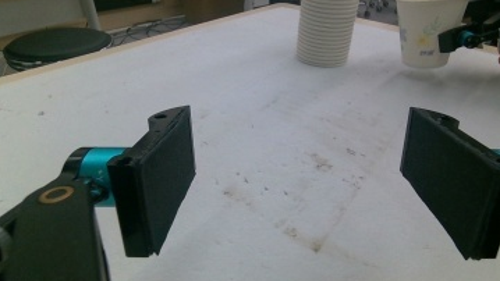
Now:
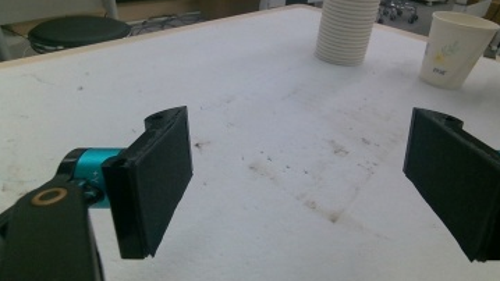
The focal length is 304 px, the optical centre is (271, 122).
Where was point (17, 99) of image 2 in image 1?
out of view
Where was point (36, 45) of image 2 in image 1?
[13, 62]
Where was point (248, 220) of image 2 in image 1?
[221, 257]
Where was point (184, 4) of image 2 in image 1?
[168, 9]
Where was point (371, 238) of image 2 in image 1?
[358, 268]
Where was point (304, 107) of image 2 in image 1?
[284, 118]
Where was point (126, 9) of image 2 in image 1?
[107, 17]
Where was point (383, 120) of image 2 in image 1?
[369, 126]
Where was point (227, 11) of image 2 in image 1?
[212, 13]
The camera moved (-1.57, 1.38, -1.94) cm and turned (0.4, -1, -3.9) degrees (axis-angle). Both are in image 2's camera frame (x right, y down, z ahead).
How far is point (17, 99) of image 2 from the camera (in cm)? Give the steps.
Same point in image 1: out of view, so can't triangulate
Estimated depth ≈ 27.7 cm
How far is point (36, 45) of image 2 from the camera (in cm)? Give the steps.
Same point in image 1: (13, 62)
Lens distortion: small
Corrected for the turn = (13, 62) rotated by (-0.4, 1, 3.9) degrees = (27, 48)
Disparity in x = 27 − 36 = -9 px, too small to triangulate
Estimated depth ≈ 95.8 cm
